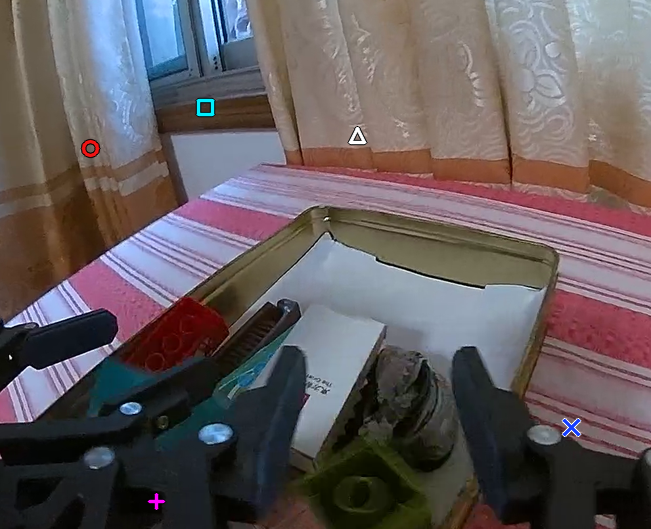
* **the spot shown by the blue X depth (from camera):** 0.169 m.
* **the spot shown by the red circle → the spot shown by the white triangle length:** 0.754 m.
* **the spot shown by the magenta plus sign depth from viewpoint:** 0.069 m.
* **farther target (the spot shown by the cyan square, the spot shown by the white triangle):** The spot shown by the cyan square.
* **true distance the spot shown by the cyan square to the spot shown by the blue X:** 0.786 m.
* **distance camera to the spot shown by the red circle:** 0.874 m.
